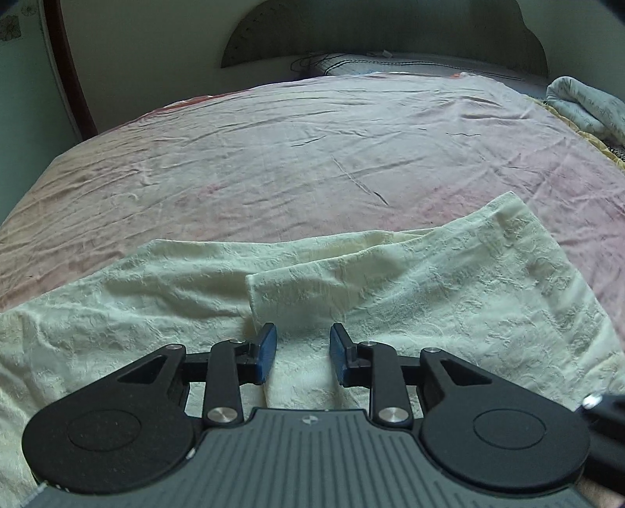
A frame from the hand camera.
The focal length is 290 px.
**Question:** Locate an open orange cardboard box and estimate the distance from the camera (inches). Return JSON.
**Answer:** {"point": null, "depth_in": null}

**Question:** Any bed in view? Return JSON.
**Answer:** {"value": true}

**Question:** depth check: the spot at (468, 140) beyond the spot at (96, 282)? Return JSON.
**Answer:** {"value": true}

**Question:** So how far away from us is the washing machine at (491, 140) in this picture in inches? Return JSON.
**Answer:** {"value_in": null}

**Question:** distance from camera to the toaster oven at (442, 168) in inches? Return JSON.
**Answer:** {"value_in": null}

